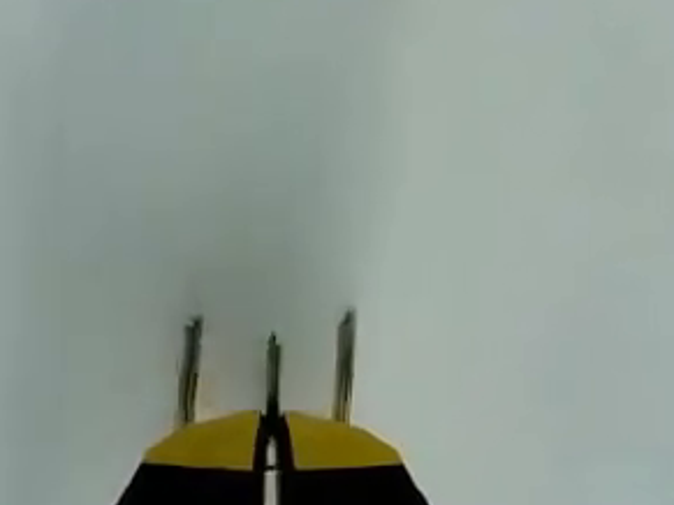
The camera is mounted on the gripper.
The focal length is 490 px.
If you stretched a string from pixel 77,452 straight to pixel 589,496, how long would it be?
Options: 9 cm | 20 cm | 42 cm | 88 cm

20 cm

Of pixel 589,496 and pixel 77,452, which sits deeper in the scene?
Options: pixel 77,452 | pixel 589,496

pixel 589,496

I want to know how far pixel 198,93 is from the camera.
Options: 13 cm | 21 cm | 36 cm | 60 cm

13 cm

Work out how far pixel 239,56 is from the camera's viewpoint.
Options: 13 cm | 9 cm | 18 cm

13 cm

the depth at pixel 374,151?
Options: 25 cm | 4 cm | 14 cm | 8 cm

14 cm

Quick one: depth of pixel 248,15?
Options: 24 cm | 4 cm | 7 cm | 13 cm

13 cm

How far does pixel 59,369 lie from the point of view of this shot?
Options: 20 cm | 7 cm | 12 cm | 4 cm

12 cm

